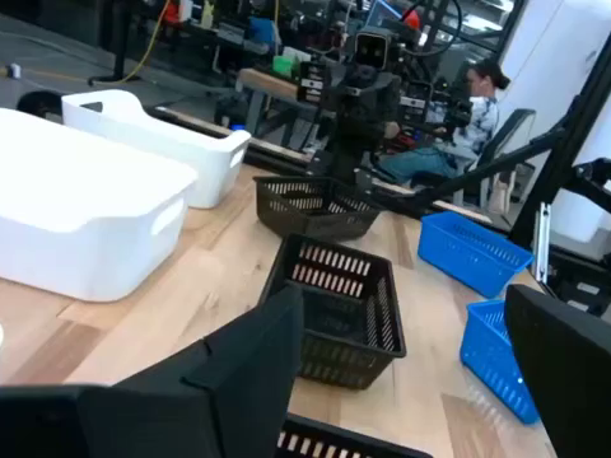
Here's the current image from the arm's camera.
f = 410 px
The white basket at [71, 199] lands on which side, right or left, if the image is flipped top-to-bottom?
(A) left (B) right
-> (A) left
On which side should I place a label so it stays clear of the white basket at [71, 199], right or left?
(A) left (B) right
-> (B) right
